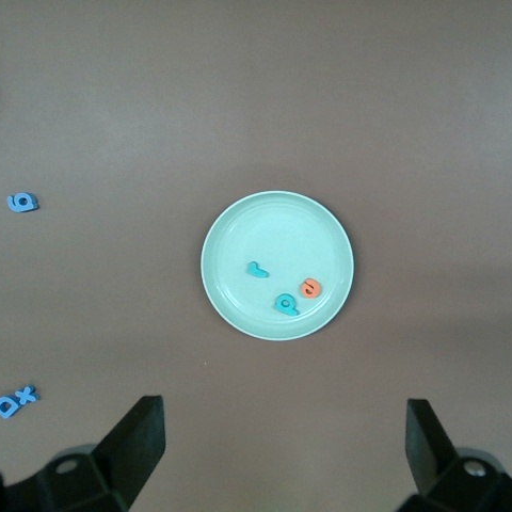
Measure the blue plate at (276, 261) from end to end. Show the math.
Real size: about 20.0 cm
Edge pixels: (201, 265), (353, 265)
Apparent size = 353 - 201 = 152 px
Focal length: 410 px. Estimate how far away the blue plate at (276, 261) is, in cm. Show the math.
Depth = focal length * real size / apparent size = 410 * 20.0 / 152 = 53.9 cm
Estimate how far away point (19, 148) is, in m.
0.539
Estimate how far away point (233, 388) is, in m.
0.595
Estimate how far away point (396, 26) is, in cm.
51.1
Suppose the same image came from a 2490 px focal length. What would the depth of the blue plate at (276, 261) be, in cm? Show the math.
Depth = focal length * real size / apparent size = 2490 * 20.0 / 152 = 327.6 cm
